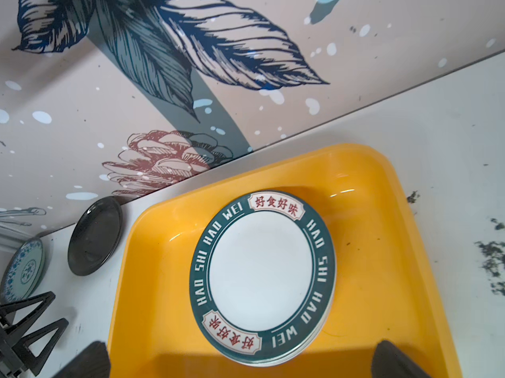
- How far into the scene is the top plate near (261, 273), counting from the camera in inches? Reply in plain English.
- Relative to the camera, the top plate near (261, 273) sits at a depth of 12.5 inches.
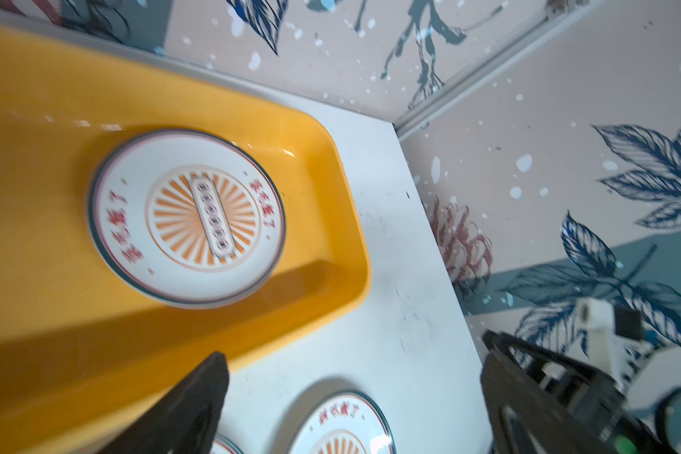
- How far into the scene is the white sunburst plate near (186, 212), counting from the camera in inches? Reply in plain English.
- Relative to the camera, the white sunburst plate near (186, 212) sits at a depth of 10.6 inches.
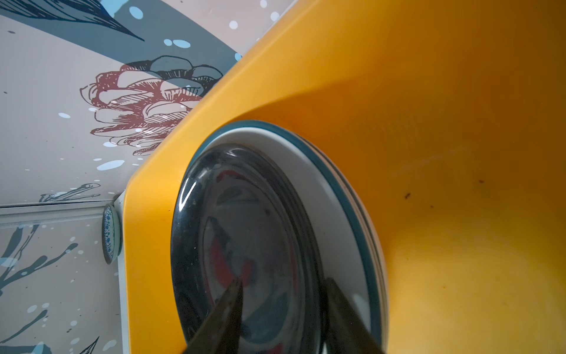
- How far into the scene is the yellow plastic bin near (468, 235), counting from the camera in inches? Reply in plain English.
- Relative to the camera, the yellow plastic bin sits at a depth of 3.9 inches.
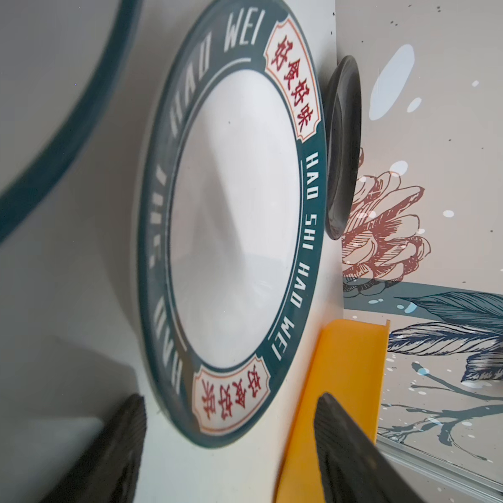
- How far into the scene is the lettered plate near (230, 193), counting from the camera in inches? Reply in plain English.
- Relative to the camera, the lettered plate near (230, 193) sits at a depth of 5.1 inches.
